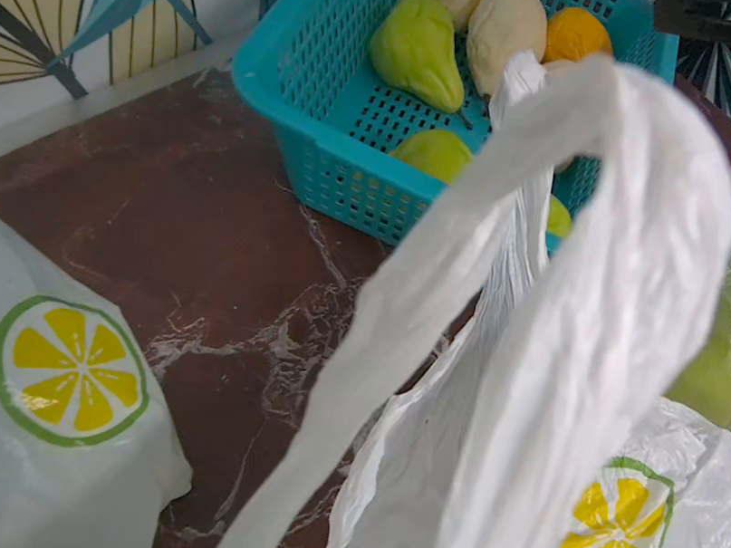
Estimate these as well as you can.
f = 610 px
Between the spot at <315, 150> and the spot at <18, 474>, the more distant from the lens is the spot at <315, 150>.
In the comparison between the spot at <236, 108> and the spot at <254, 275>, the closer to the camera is the spot at <254, 275>.
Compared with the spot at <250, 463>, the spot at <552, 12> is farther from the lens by 22 cm.
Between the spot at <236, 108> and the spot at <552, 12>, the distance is 31 cm.
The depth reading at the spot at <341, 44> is 48 cm.
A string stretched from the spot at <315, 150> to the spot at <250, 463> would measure 17 cm.
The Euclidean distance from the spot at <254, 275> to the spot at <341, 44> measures 18 cm.
